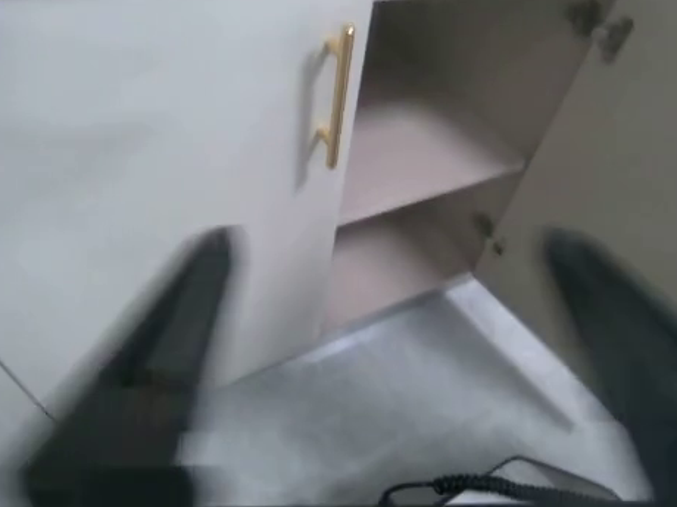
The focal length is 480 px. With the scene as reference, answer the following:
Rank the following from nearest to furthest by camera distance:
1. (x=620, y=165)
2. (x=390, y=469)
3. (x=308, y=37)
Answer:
1. (x=308, y=37)
2. (x=620, y=165)
3. (x=390, y=469)

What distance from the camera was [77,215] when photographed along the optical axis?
1.314 ft

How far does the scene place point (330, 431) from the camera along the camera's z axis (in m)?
0.867

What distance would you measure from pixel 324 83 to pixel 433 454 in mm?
710

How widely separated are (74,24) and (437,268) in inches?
30.97

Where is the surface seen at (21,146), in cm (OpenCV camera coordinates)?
(-21.9, -7.4, 33.7)

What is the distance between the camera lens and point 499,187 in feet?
2.794

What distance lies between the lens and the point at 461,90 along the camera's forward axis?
2.837ft

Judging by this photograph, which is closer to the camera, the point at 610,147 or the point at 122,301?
the point at 122,301

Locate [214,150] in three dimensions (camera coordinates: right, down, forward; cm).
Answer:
(-10.9, -9.1, 42.7)

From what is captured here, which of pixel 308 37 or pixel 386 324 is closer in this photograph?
pixel 308 37

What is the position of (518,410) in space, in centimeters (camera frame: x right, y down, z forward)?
(36.4, 31.8, 95.0)

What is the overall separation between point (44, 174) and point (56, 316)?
17.3cm

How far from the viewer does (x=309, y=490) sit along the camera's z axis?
806mm

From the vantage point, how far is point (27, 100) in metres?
0.318

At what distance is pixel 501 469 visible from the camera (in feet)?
2.765

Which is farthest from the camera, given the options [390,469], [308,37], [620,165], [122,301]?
[390,469]

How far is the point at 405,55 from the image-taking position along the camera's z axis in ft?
3.121

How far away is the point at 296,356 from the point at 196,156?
23.13 inches

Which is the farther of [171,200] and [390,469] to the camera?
[390,469]

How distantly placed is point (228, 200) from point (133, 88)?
15.1cm

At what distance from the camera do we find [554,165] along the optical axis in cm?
73.3

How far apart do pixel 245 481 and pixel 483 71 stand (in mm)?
802
